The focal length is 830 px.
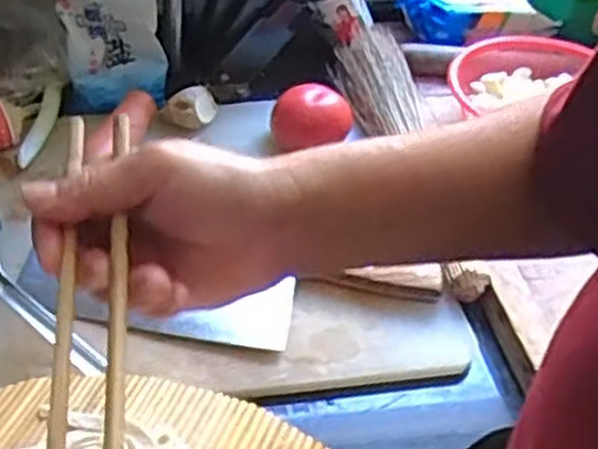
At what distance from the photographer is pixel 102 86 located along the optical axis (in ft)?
2.785

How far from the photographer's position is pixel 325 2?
895 millimetres

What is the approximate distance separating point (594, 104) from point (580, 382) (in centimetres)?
14.5

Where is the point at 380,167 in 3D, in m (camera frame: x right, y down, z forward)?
(0.034, -0.026, 0.375)

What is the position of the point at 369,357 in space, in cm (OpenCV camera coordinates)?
(5.1, 10.1, 67.6)

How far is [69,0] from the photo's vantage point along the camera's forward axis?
0.802 metres

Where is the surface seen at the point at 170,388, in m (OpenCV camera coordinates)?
(-0.068, 0.085, 0.439)

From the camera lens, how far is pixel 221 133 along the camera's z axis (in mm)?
843

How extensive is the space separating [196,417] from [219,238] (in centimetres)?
11.7

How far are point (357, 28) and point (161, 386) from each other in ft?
1.904

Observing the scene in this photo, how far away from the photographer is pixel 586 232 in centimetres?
40.7

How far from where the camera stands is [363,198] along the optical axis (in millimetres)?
372

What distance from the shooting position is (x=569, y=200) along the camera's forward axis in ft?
1.289

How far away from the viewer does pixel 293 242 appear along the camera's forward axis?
36.1 centimetres

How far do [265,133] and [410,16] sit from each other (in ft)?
0.782

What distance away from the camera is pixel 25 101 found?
2.703ft

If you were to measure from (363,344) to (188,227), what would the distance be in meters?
0.353

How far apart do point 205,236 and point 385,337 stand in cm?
35.6
